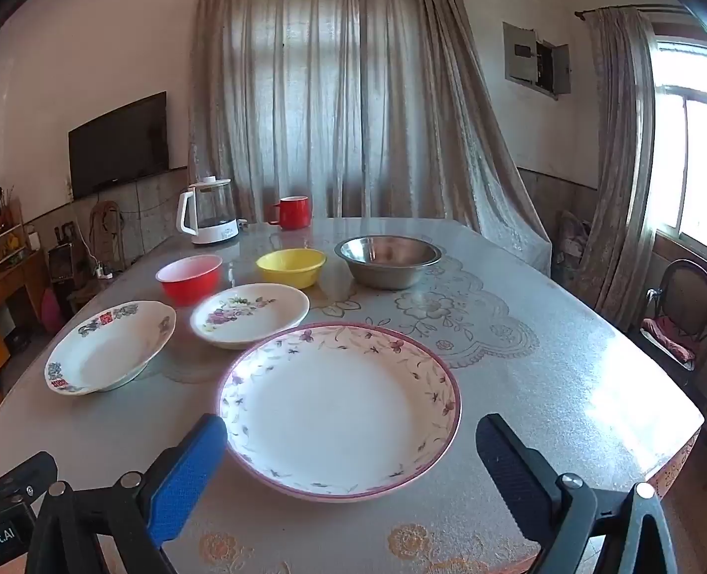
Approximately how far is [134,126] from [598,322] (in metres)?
2.661

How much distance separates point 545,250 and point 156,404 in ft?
7.694

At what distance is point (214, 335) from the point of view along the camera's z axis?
1.133 ft

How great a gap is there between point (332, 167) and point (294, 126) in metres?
0.385

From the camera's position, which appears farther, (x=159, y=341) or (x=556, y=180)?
(x=556, y=180)

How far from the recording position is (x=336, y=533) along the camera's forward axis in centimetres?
14.8

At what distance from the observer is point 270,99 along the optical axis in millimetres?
1666

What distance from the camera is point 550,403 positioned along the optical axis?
248 millimetres

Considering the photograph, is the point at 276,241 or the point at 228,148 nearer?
the point at 276,241

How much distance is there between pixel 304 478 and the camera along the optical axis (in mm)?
180

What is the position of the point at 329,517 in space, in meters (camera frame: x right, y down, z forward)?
(-0.016, 0.150, 0.159)

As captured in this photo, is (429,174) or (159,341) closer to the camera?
(159,341)

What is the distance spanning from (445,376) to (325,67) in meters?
2.044

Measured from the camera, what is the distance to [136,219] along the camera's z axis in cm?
190.3

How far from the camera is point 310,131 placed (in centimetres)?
177.9

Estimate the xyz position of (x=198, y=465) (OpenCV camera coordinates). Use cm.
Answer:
(-4.8, 5.3, 7.3)

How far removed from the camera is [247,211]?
1.962 metres
